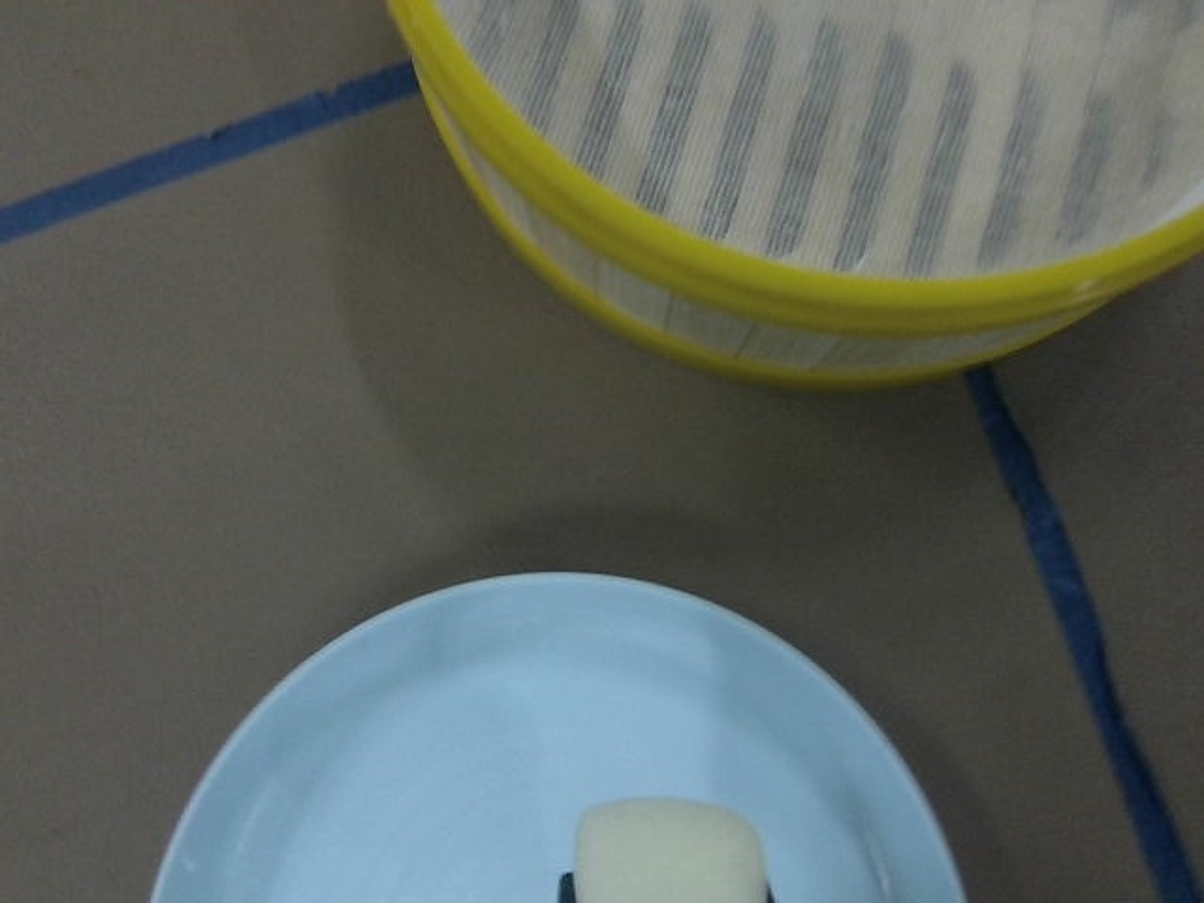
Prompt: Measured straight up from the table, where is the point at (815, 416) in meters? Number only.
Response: 0.000

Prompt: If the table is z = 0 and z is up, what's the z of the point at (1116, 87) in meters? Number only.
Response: 0.026

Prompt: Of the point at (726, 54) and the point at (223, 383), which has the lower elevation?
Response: point at (223, 383)

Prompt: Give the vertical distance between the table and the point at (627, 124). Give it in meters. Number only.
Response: 0.026

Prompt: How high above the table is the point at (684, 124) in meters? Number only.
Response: 0.025

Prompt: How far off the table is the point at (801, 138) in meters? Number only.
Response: 0.024

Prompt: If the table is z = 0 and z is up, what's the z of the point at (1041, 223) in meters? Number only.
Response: 0.027

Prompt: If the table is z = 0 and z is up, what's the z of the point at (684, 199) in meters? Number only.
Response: 0.025

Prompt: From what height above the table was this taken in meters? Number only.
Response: 0.222

